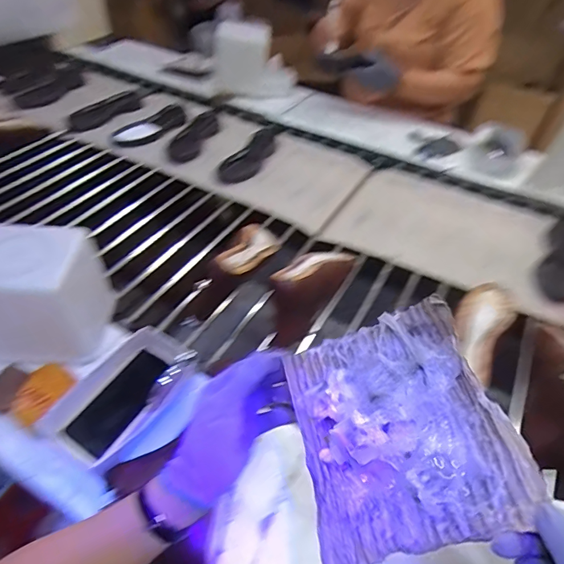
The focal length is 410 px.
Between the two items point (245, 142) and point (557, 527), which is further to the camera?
point (245, 142)

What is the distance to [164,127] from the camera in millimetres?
1239

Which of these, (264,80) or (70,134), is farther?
(264,80)

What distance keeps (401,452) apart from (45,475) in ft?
1.533

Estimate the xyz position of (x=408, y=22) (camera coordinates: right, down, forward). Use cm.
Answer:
(38.4, -78.6, 125.4)

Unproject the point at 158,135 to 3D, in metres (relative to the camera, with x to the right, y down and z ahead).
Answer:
(-0.360, -0.428, 1.208)

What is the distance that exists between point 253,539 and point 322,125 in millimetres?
1151

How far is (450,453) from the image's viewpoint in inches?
11.22

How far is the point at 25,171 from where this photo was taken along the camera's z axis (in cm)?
110.4

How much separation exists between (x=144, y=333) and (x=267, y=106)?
100.5 centimetres

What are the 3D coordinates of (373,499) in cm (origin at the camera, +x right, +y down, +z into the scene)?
(6.6, 15.7, 29.9)

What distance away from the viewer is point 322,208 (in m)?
1.023

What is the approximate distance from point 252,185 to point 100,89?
2.612 ft

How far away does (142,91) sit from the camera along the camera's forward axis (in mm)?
1438

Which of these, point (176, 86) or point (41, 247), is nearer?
point (41, 247)

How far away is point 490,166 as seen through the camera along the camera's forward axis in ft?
3.623

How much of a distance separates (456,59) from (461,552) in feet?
4.052

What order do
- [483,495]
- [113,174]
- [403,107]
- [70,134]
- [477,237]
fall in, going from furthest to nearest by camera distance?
[403,107] → [70,134] → [113,174] → [477,237] → [483,495]

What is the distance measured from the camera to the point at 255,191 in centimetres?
105.2

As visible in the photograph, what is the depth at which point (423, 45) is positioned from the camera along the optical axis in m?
1.226

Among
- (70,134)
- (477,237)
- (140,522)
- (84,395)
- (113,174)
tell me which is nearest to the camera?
(140,522)

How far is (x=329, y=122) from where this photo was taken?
1.308 meters

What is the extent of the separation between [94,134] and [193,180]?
1.377ft
